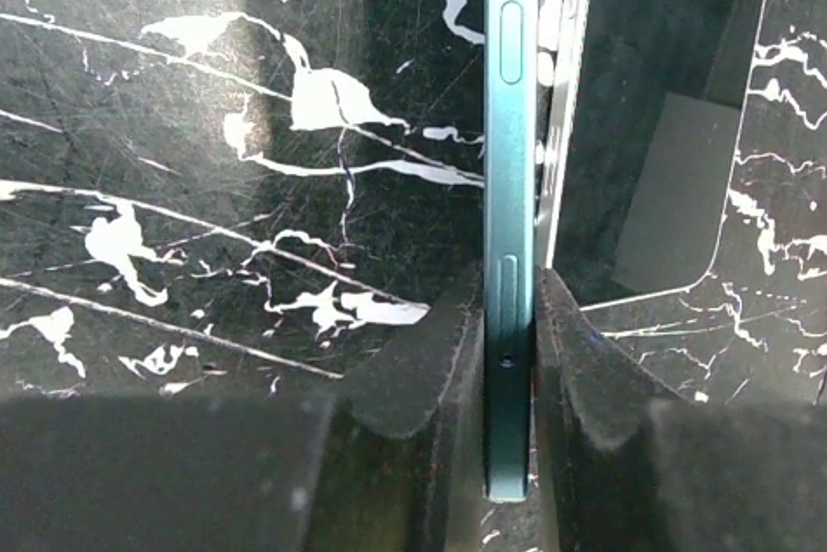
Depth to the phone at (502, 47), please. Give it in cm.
It's roughly 9.5 cm from the lens.
